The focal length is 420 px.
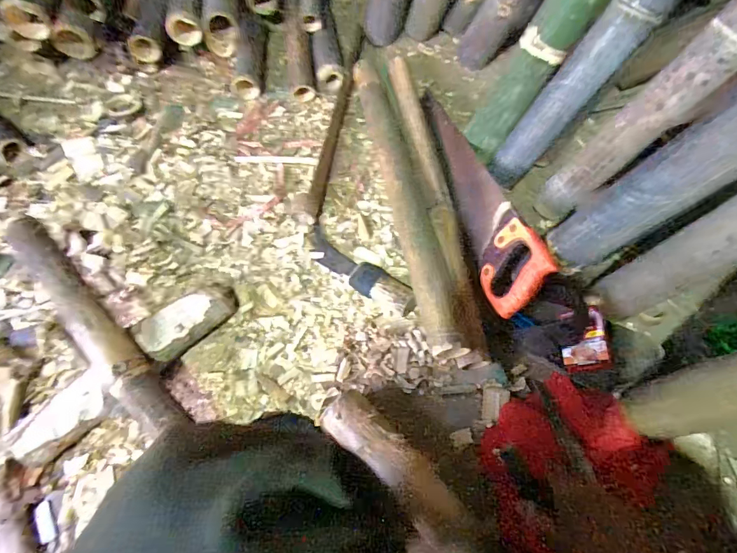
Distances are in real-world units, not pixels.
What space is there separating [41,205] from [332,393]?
25.70 inches

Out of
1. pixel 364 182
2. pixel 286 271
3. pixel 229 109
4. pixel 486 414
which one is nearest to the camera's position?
pixel 486 414

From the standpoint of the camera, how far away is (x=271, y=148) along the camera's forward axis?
83.4 centimetres

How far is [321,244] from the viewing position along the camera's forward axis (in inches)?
29.31

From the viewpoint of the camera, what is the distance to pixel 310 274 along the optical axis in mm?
722

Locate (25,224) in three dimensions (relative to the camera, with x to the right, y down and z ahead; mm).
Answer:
(-505, -77, 625)

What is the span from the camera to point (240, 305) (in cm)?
70.0

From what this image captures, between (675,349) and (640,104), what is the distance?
0.38 meters

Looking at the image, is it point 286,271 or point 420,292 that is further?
point 286,271

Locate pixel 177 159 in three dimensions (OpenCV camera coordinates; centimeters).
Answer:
(-37.7, -23.1, 83.4)

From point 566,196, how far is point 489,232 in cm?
13.4

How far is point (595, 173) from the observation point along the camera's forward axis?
63.0cm

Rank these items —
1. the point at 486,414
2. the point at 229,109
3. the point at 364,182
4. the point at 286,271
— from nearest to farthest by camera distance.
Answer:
the point at 486,414
the point at 286,271
the point at 364,182
the point at 229,109

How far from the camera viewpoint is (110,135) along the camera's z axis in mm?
851

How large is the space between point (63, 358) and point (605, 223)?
2.630ft

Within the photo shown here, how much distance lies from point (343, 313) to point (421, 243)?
0.17m

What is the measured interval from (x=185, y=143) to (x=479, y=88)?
0.61 metres

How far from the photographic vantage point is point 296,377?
0.65m

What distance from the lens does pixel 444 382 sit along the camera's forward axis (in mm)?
626

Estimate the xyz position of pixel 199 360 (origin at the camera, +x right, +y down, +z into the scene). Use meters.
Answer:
(-0.262, 0.130, 0.657)

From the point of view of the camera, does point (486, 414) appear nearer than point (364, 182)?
Yes

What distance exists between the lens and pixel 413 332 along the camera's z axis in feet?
2.17

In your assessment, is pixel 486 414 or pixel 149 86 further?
pixel 149 86
